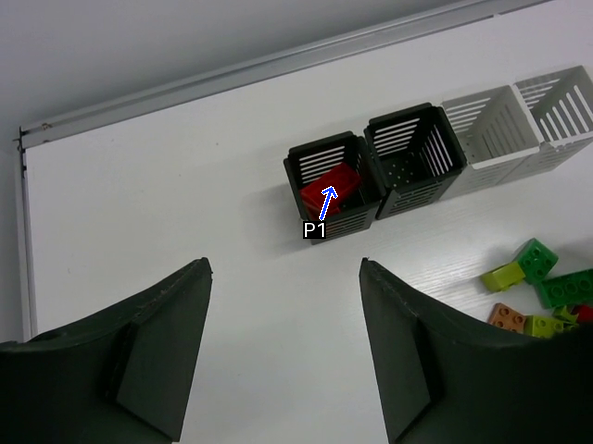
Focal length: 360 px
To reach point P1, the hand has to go right.
